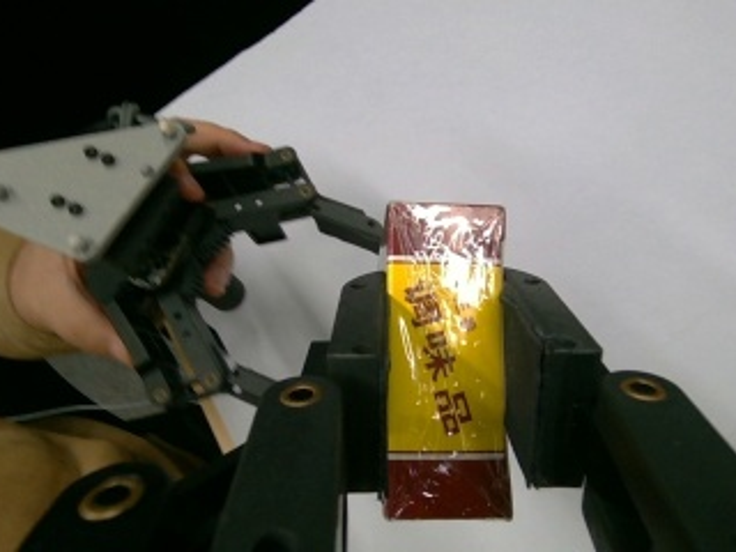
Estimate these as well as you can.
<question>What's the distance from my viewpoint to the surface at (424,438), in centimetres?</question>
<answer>Approx. 9.3 centimetres.</answer>
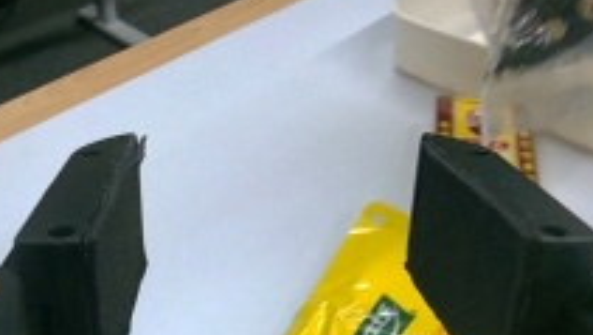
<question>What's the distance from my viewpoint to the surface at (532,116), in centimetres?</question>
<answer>Approx. 24.7 centimetres.</answer>
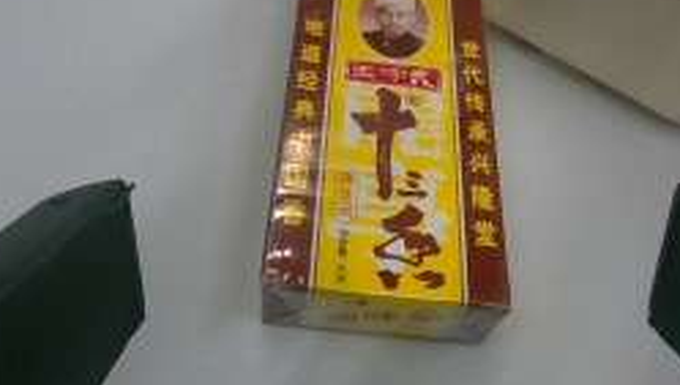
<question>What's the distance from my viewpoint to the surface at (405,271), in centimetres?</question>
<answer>Approx. 13.8 centimetres.</answer>
